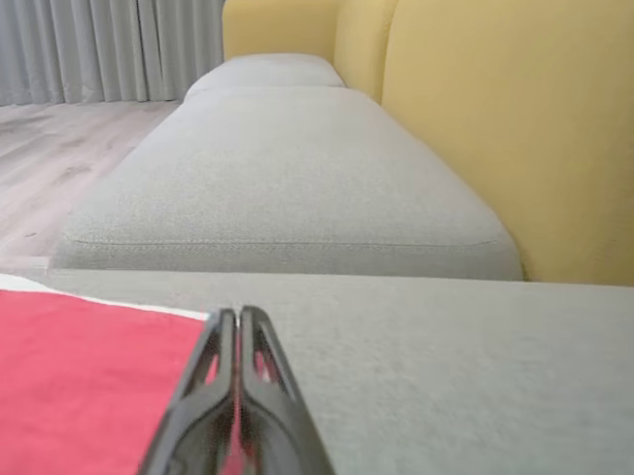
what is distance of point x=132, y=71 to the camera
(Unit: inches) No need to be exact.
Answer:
136
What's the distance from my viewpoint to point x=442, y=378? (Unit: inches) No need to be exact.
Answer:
10
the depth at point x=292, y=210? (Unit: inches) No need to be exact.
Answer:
22
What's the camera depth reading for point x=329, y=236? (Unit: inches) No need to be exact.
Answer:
21
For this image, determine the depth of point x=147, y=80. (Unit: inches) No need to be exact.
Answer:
138
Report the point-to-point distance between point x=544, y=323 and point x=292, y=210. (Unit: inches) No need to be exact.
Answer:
12
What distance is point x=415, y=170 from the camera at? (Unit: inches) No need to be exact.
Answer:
28
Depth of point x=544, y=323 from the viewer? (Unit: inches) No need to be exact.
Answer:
13
